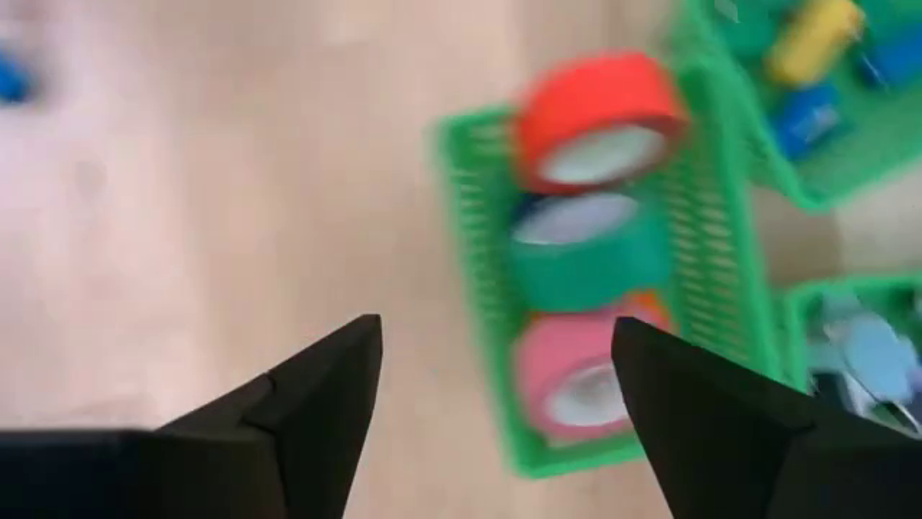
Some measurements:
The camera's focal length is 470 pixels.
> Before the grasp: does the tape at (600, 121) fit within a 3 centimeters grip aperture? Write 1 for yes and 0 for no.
0
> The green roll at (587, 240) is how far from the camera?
About 17.6 centimeters.
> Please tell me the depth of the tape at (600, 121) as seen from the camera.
It's 15.8 centimeters away.
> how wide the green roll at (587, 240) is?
My estimate is 5.9 centimeters.
